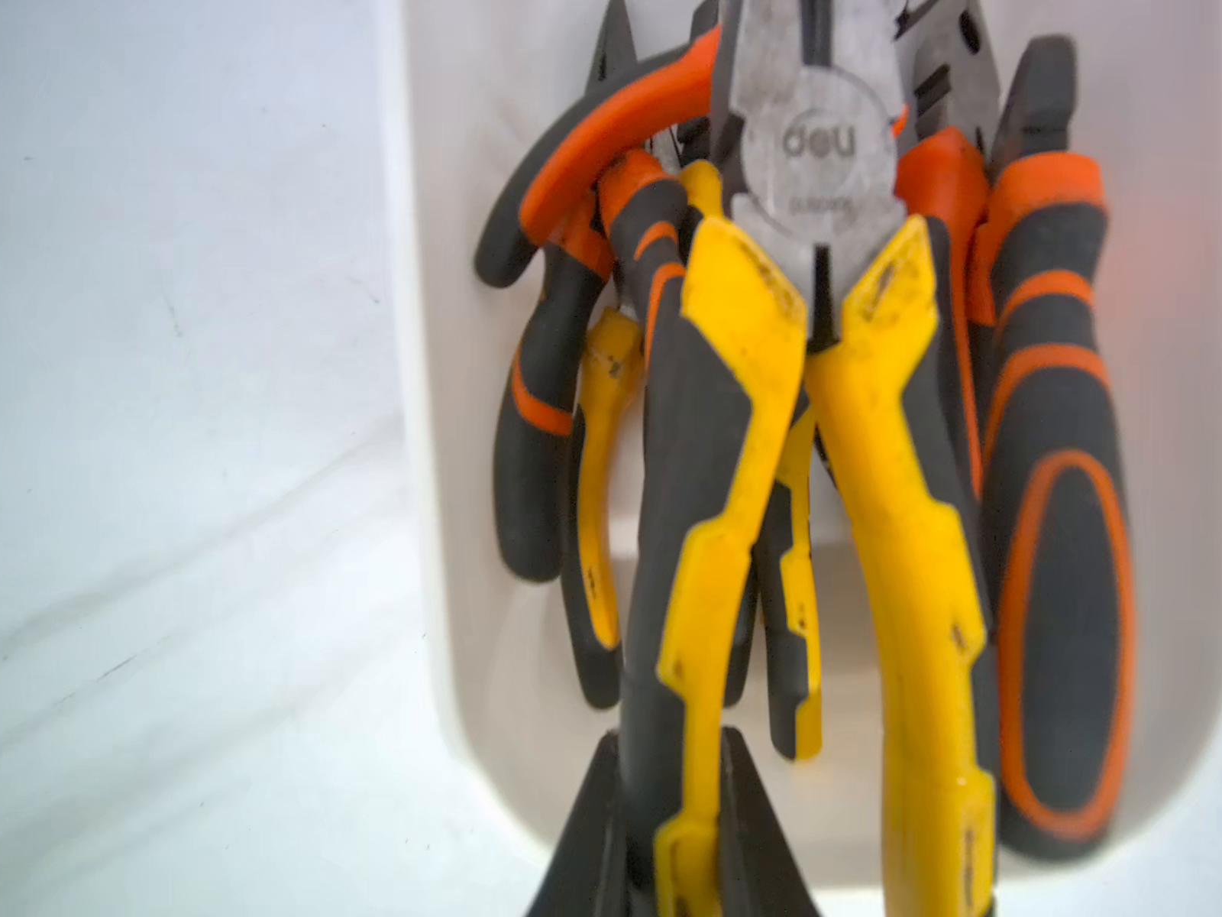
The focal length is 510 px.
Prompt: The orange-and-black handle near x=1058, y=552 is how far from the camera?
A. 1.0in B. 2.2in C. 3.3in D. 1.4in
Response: C.

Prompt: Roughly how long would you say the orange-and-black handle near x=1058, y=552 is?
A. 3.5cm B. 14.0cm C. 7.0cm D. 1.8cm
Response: B.

